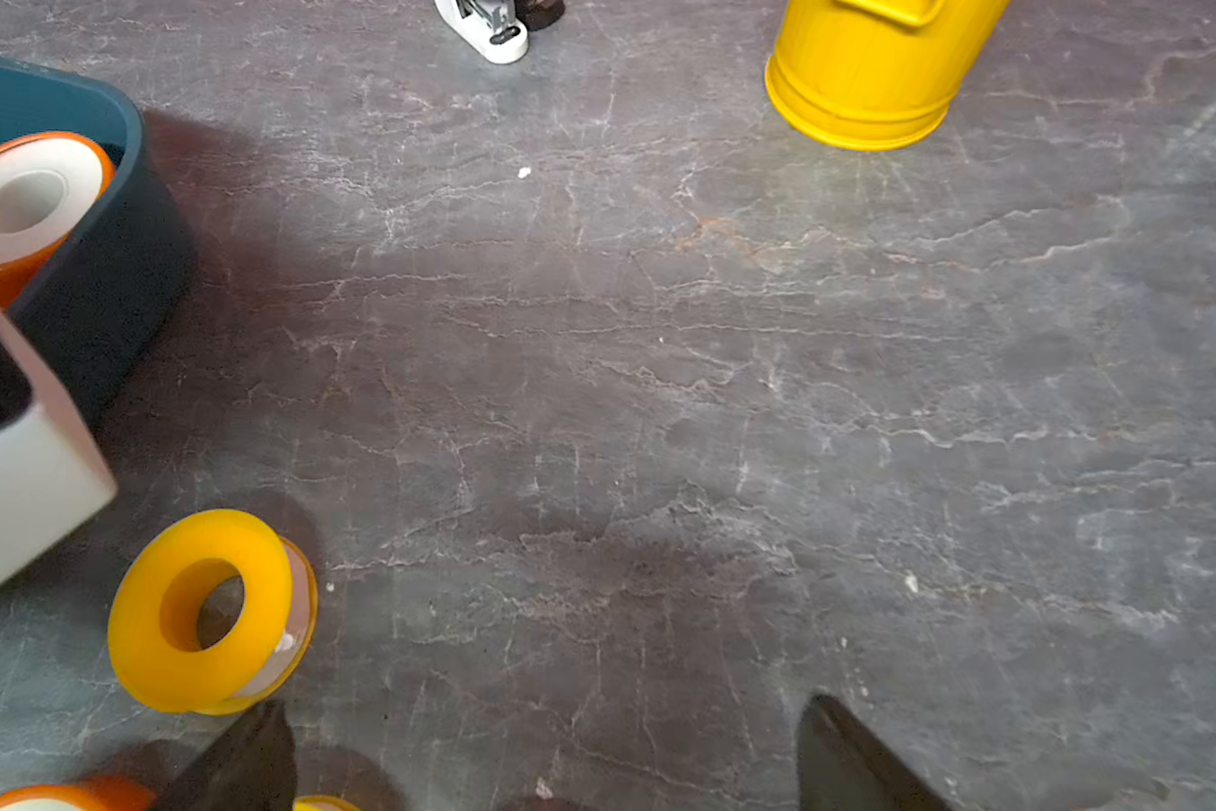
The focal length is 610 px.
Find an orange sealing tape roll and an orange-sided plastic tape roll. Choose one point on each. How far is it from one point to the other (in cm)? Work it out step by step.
Orange sealing tape roll: at (17, 198), depth ≈ 24.6 cm
Orange-sided plastic tape roll: at (184, 677), depth ≈ 18.4 cm
Difference across the image ≈ 18.6 cm
Depth difference = 24.6 - 18.4 = 6.2 cm
Total distance = sqrt(difference across the image^2 + depth difference^2) = sqrt(18.6^2 + 6.2^2) = 19.6 cm
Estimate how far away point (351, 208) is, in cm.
30.0
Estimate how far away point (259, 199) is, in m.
0.306
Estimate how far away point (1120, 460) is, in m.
0.224
